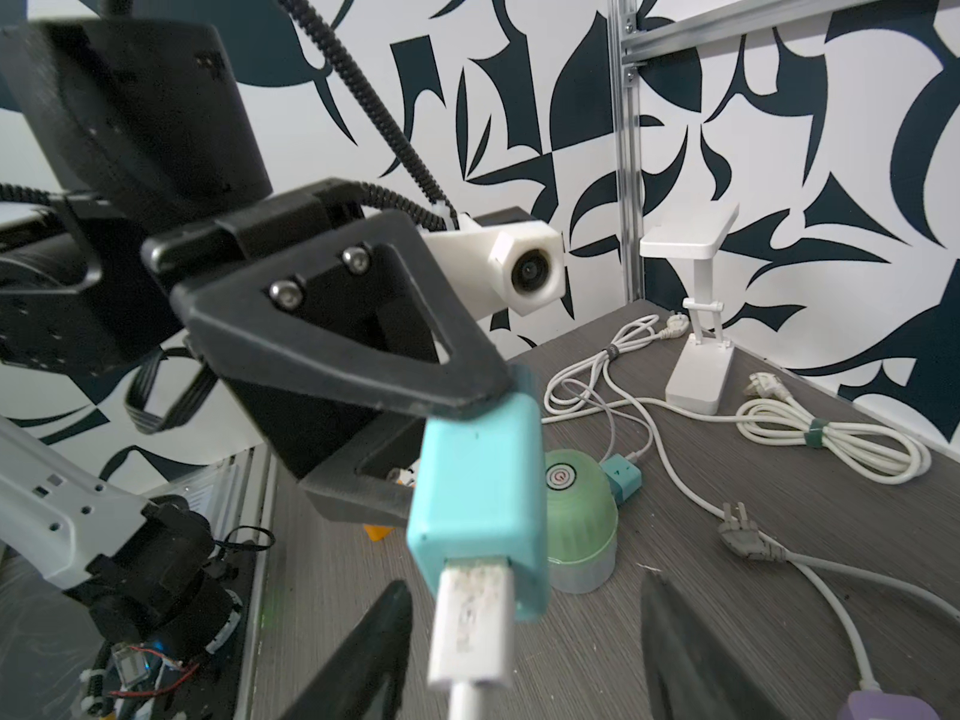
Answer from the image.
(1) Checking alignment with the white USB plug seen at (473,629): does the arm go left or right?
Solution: left
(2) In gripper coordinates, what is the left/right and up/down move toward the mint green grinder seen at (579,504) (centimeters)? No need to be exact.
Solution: 3 centimeters right and 16 centimeters down
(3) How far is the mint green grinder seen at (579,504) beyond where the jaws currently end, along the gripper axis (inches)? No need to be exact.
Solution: 7 inches
